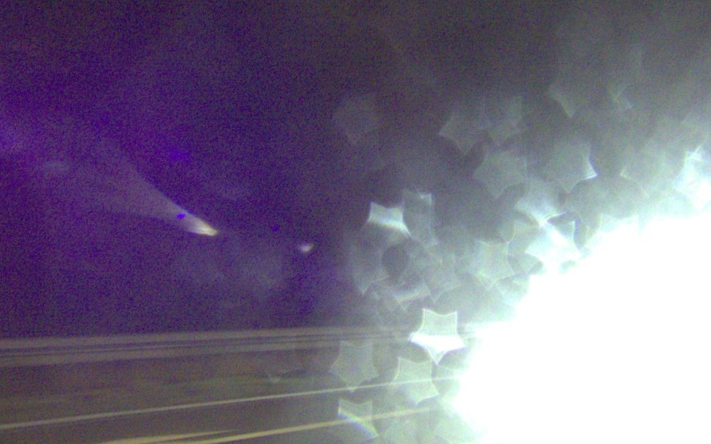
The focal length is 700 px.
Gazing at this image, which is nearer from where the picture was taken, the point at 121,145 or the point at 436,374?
the point at 436,374

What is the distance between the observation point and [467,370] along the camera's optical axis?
11.6 metres

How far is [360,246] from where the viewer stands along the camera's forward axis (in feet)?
53.3

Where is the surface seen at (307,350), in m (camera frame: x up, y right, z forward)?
(-2.06, -0.80, 11.59)

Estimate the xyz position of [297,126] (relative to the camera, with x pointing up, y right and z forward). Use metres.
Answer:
(2.19, -1.39, 16.97)

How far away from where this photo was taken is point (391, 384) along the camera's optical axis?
34.0 feet

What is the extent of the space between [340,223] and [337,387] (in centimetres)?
825

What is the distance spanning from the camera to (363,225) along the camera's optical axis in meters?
18.4

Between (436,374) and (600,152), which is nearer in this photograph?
(436,374)

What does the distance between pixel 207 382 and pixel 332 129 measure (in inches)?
390

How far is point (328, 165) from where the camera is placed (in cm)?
1595

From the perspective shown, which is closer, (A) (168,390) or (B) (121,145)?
(A) (168,390)

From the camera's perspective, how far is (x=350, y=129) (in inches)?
615

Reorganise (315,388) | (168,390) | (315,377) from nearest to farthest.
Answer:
(168,390) < (315,388) < (315,377)

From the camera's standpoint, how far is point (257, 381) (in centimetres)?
930

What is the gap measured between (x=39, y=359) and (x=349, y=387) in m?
4.08

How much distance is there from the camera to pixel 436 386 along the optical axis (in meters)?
10.2

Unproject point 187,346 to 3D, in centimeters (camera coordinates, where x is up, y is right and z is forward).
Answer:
(-152, -213, 882)

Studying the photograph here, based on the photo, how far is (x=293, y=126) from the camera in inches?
668

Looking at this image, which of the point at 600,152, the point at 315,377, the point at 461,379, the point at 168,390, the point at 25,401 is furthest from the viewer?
the point at 600,152

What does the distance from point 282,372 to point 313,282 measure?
5.96m

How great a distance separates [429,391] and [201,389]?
3073mm

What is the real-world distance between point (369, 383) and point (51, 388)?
13.8 feet
